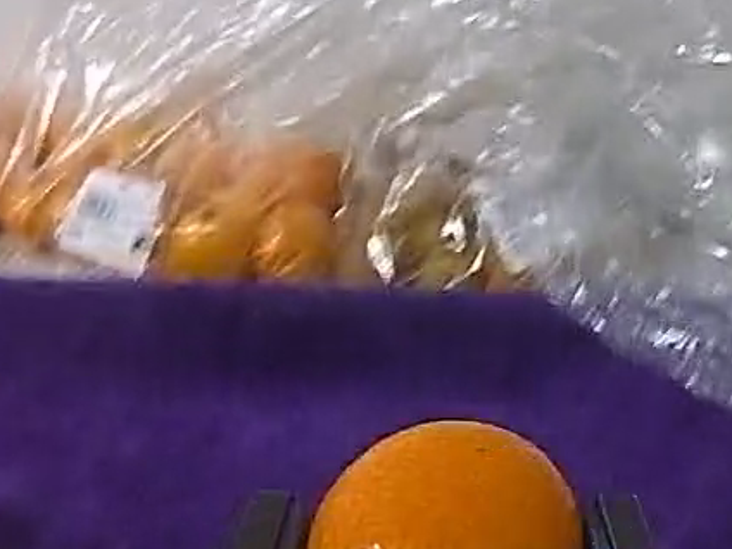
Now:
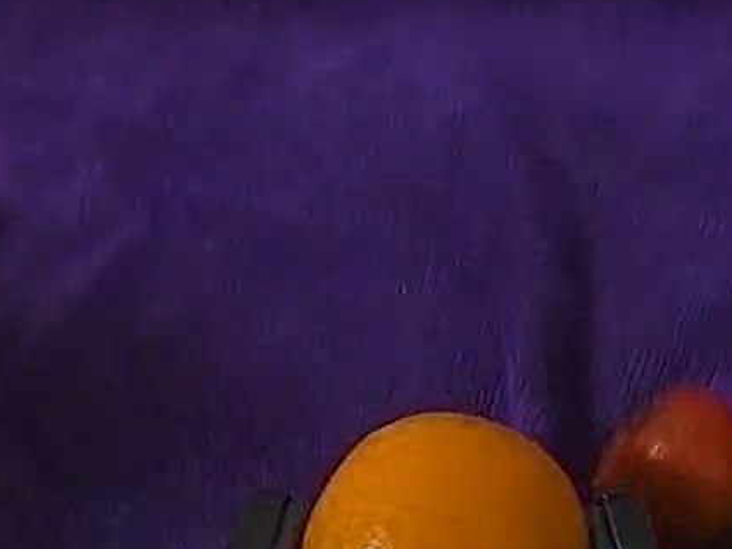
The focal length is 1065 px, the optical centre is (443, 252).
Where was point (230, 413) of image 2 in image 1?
out of view
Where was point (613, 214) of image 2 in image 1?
hidden
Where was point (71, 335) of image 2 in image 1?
out of view
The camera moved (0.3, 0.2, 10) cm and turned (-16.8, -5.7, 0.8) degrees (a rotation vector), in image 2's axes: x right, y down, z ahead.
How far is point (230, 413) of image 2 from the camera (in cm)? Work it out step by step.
In image 1: out of view, so can't triangulate
Estimated depth ~ 17.8 cm
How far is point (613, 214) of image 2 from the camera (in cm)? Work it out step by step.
In image 1: hidden, so can't triangulate
Estimated depth ~ 19.0 cm
